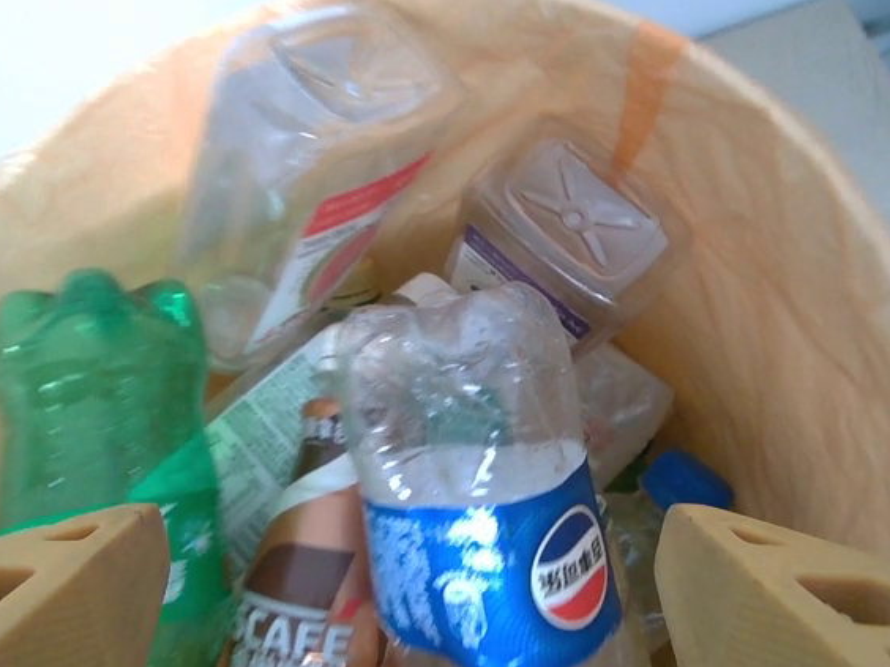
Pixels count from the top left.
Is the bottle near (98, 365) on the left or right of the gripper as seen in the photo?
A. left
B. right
A. left
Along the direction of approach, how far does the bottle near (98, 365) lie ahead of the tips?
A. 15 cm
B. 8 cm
B. 8 cm
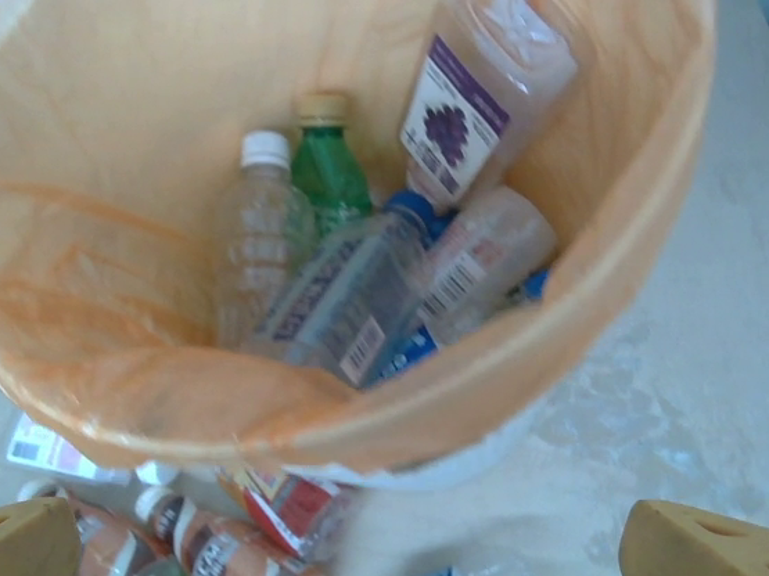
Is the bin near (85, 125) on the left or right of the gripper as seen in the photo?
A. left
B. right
A. left
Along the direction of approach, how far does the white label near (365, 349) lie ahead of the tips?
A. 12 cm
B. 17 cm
B. 17 cm
